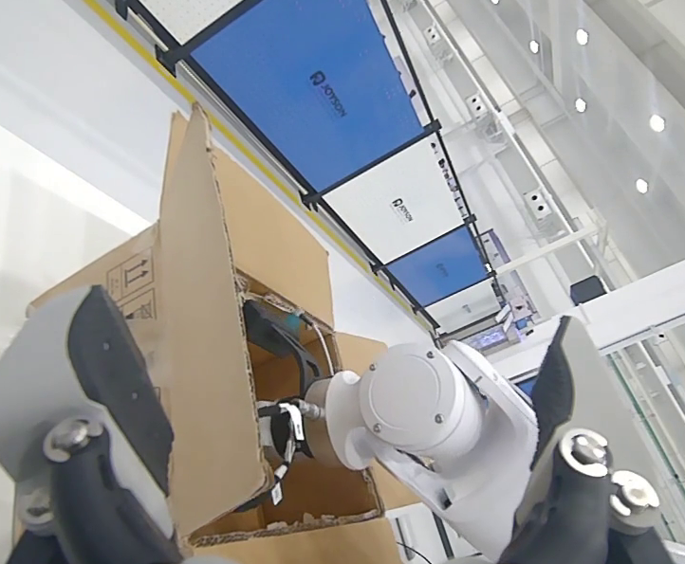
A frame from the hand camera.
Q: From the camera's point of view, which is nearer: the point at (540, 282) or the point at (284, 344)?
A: The point at (284, 344)
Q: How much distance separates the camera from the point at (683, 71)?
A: 4.81 m
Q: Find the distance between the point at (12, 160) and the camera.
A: 0.45 m
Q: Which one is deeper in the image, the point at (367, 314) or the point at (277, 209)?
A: The point at (367, 314)
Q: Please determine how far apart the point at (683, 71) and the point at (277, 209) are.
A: 6.08 m
